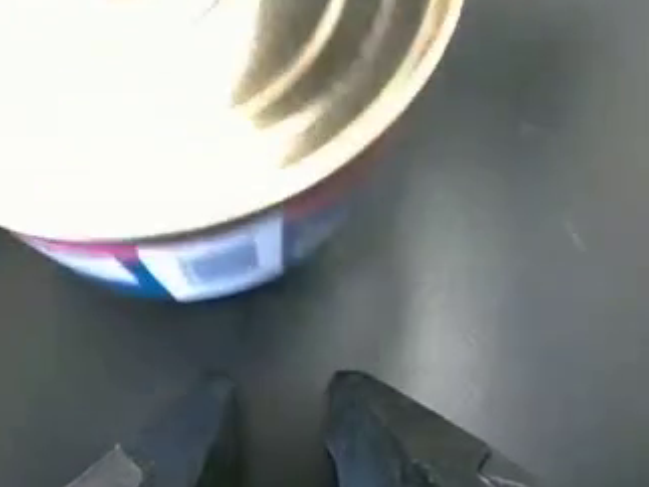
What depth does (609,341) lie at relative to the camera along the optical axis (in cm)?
10.5

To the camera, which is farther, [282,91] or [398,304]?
[398,304]

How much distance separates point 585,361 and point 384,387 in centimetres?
3.1

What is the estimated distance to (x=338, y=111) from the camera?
6.9 centimetres

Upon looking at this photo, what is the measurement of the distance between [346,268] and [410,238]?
0.45 inches

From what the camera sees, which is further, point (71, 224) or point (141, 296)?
point (141, 296)

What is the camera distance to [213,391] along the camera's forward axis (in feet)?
0.30

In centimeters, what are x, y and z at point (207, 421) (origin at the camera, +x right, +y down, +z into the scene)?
(-1.5, 2.3, 8.0)

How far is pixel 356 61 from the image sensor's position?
0.230 ft

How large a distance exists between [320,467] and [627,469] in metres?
0.04

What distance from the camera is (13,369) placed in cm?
10.0

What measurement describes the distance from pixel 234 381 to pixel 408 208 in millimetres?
40

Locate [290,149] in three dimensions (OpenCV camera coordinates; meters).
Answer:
(-0.004, -0.010, 0.068)

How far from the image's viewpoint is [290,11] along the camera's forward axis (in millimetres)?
71

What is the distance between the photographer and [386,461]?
8.1 cm

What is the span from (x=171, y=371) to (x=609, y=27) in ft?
0.31

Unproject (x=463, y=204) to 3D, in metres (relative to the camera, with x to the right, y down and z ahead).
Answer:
(0.022, -0.006, 0.111)

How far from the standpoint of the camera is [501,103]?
11.6 centimetres

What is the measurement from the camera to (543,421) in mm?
101
